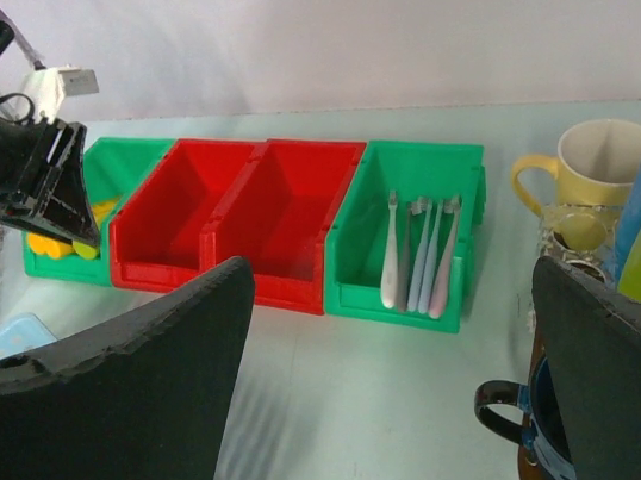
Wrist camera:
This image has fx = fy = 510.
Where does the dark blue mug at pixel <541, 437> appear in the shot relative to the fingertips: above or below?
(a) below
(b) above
a
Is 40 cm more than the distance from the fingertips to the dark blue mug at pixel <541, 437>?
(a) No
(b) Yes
b
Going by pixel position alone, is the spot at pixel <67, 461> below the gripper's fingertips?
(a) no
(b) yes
b
